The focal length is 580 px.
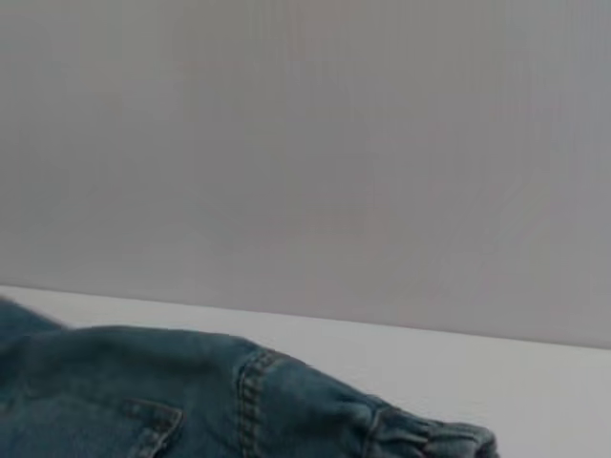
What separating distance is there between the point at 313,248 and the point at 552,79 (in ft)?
0.582

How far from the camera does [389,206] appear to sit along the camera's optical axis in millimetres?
359

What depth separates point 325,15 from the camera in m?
0.325

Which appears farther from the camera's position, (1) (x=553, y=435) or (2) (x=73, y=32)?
(2) (x=73, y=32)

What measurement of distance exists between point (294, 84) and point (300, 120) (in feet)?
0.072

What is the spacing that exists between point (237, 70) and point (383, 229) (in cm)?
13.5

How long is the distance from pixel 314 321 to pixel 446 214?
0.120 metres

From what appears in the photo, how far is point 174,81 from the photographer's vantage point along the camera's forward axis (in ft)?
1.237

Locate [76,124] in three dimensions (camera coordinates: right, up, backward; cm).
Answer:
(-17.1, 7.7, -42.3)

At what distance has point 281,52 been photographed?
0.343 m

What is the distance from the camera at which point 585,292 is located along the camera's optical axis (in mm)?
340

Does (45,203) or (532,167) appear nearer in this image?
(532,167)

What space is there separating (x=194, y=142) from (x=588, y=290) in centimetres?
26.3

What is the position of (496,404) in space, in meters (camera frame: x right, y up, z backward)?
(0.097, -0.092, -0.307)

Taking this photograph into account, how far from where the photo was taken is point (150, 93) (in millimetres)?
388

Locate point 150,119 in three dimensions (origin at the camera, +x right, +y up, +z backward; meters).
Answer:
(-0.110, 0.076, -0.396)

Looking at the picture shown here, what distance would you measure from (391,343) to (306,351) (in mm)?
54

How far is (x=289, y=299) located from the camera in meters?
0.415

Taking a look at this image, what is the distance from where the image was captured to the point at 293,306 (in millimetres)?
416

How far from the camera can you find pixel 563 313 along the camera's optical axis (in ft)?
1.145
